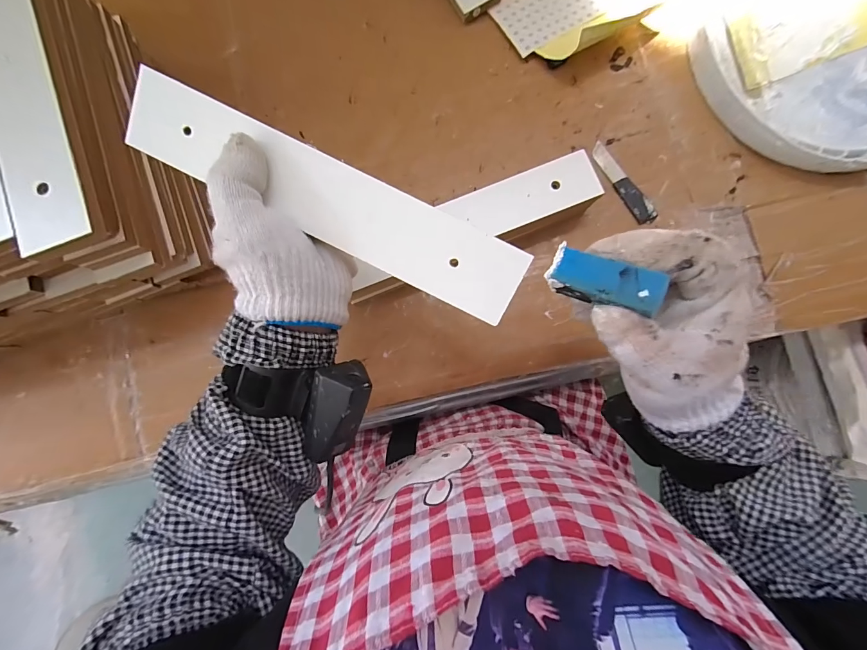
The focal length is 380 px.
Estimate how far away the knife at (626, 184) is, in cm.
41.5
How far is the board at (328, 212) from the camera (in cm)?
23.9
